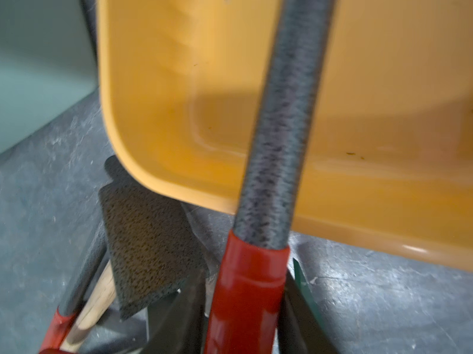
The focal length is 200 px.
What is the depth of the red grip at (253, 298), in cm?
7.2
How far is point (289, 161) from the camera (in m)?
0.068
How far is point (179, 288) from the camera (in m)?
0.144
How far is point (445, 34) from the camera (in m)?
0.114
